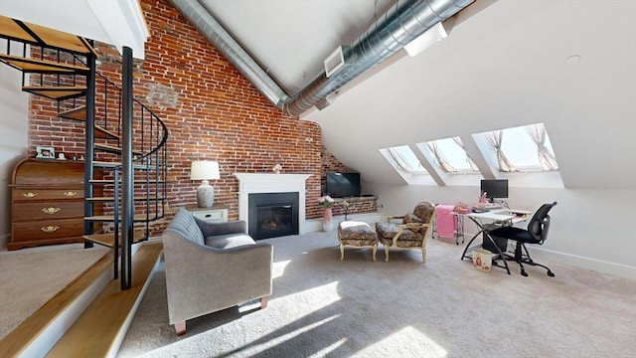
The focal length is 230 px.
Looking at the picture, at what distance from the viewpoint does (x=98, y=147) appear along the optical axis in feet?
7.99

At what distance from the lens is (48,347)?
138 centimetres

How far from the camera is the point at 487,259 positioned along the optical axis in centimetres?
306

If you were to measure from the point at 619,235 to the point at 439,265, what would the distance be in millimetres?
2241

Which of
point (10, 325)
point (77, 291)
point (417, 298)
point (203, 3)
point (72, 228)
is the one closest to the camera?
point (10, 325)

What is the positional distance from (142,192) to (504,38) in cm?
504

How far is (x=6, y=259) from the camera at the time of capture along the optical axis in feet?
7.82

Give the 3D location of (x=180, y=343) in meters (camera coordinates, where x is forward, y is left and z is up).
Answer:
(1.71, 1.02, -1.22)

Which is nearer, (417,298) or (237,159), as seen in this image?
(417,298)

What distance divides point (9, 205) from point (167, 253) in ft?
9.14

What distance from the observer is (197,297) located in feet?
5.98

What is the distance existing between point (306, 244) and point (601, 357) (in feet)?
11.2

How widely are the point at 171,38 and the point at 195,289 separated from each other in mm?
4239

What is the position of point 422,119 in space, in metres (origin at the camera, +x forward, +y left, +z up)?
(3.77, -1.71, 0.97)

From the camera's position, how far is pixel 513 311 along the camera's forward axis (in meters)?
2.13

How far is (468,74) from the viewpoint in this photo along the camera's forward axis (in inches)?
104

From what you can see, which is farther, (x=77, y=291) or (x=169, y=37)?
(x=169, y=37)

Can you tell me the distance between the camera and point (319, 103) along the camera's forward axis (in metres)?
3.82

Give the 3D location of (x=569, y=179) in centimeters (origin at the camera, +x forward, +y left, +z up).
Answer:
(331, -362, -1)

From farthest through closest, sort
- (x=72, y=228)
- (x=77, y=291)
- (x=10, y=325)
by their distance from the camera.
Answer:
(x=72, y=228)
(x=77, y=291)
(x=10, y=325)

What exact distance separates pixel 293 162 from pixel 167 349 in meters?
3.85

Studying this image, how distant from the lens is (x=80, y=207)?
2.95 meters

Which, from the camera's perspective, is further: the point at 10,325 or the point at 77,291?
the point at 77,291
